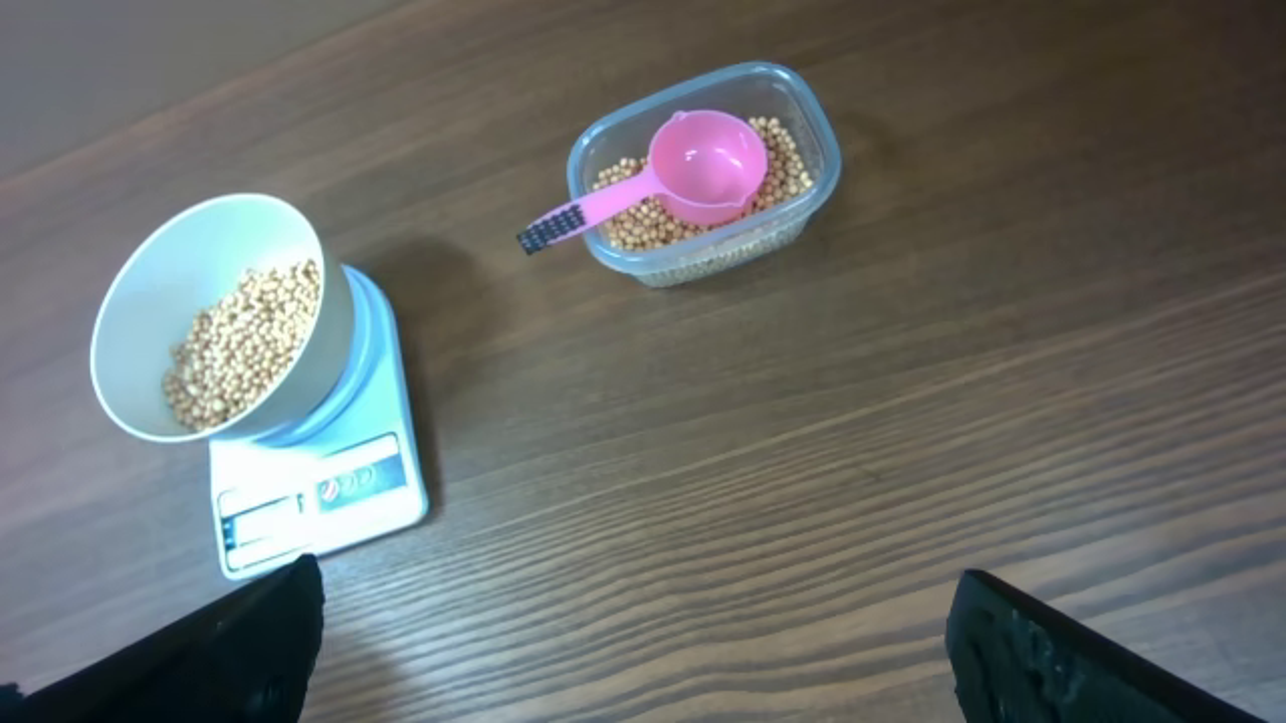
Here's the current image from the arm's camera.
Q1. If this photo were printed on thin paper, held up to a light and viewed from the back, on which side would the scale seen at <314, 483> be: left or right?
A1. right

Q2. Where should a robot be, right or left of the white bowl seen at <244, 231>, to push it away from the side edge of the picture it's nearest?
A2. left

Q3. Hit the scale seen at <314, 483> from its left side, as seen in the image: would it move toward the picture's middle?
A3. yes

